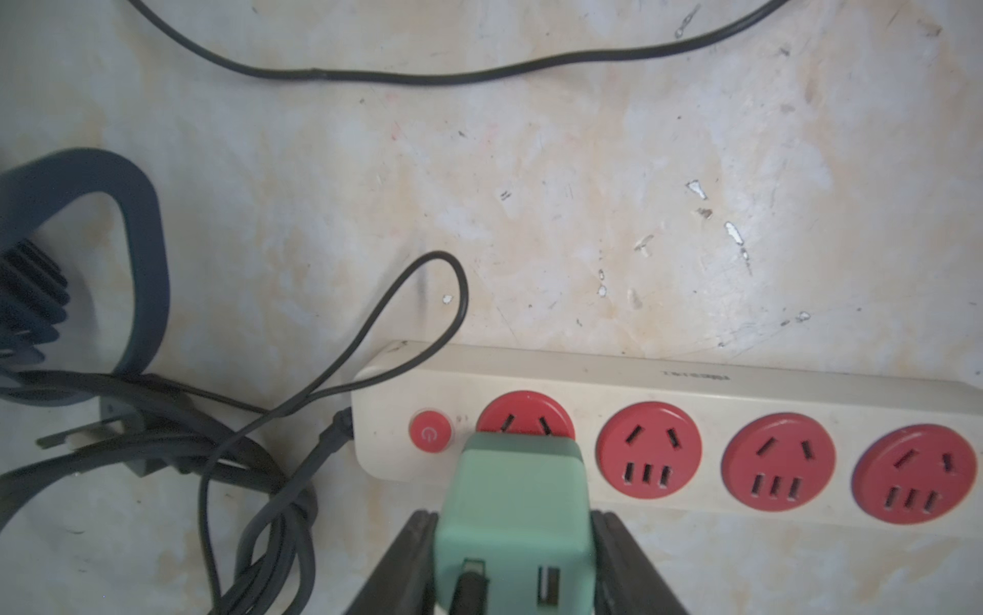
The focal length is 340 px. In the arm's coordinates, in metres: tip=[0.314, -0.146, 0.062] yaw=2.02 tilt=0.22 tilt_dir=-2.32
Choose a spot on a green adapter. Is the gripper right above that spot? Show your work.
Green adapter: at (512, 495)
Going straight down, the gripper lands at: (502, 519)
Offset right in the picture ≈ 0.003 m
Offset up in the picture ≈ 0.011 m
Picture right, in the arm's axes = (cos(yaw), sin(yaw)) = (cos(2.02), sin(2.02)) = (-0.434, 0.901)
Picture up, in the arm's axes = (-sin(yaw), cos(yaw)) = (-0.901, -0.434)
Move = offset right * picture right + offset up * picture up = 0.003 * (-0.434, 0.901) + 0.011 * (-0.901, -0.434) = (-0.011, -0.002) m
Goal = tip + move = (0.314, -0.146) + (-0.011, -0.002) = (0.303, -0.148) m
Distance to move = sqrt((-0.011)^2 + (-0.002)^2) = 0.011 m
Lined up (within 0.02 m)? 0.011 < 0.02, so yes
